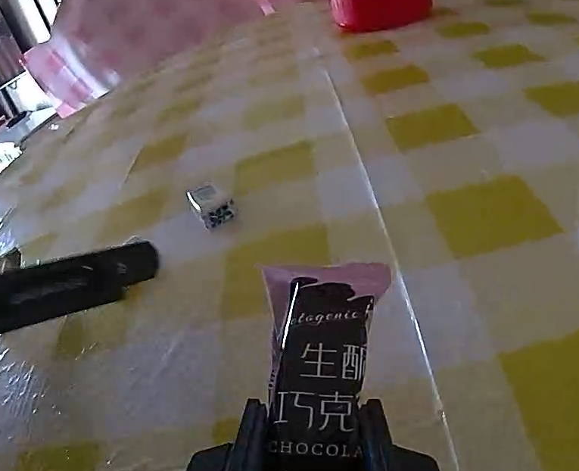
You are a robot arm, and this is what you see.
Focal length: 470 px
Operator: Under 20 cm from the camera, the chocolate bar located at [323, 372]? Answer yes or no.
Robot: Yes
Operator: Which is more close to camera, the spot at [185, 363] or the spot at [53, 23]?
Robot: The closer one is the spot at [185, 363].
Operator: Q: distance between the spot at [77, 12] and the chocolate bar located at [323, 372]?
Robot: Roughly 129 cm.
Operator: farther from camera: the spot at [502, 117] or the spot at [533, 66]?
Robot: The farther one is the spot at [533, 66].
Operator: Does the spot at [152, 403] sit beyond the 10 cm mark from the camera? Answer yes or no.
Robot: Yes
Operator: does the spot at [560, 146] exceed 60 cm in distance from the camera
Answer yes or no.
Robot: No
